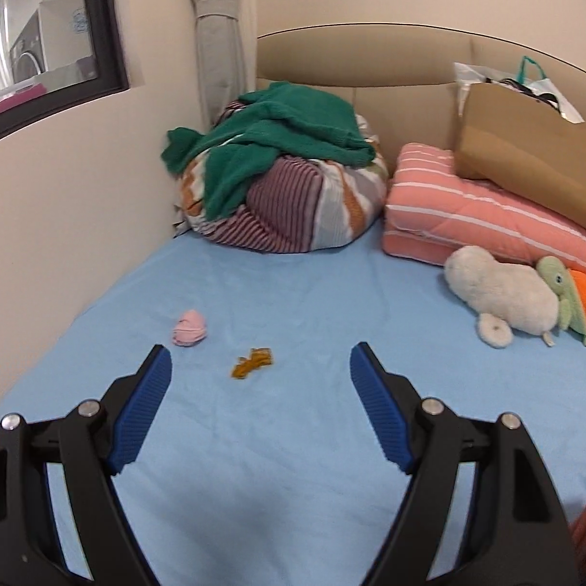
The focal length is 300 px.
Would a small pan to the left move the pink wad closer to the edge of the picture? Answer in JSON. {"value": "no"}
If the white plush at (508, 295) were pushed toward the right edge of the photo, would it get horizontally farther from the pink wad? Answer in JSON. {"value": "yes"}
